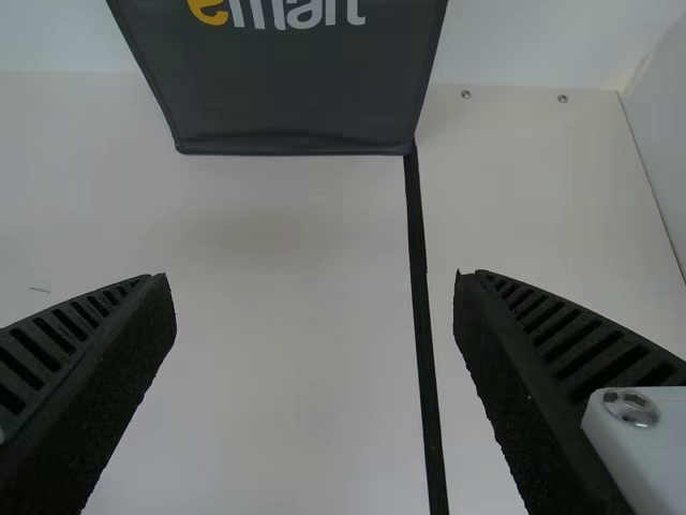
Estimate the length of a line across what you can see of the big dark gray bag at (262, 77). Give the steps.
Real span ≈ 28.5 cm
Opposite edges: (146, 77), (428, 77)
Apparent span = 428 - 146 = 282 px
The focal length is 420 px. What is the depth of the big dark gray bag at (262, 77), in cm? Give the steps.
Distance = focal length * real span / apparent span = 420 * 28.5 / 282 = 42.4 cm
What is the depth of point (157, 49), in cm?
38.6
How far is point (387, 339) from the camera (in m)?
0.438
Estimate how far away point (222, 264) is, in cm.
46.5
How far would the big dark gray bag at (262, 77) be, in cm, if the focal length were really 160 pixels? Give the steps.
Distance = focal length * real span / apparent span = 160 * 28.5 / 282 = 16.2 cm
